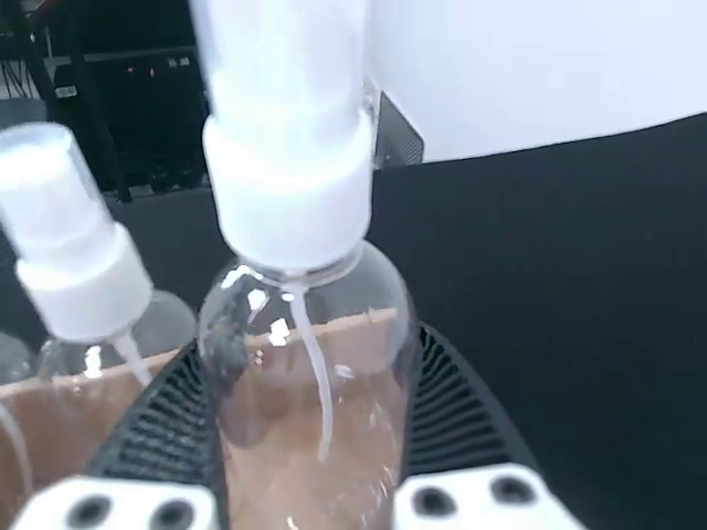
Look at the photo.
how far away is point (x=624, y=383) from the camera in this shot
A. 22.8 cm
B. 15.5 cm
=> A. 22.8 cm
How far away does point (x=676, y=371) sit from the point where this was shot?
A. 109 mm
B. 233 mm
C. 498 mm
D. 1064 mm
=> B. 233 mm
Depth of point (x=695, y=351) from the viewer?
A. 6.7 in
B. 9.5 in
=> B. 9.5 in
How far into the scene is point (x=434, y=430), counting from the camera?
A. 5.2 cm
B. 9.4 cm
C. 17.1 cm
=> B. 9.4 cm
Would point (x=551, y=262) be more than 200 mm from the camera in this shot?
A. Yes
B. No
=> A. Yes
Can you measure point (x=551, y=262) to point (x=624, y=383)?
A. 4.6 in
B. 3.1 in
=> B. 3.1 in
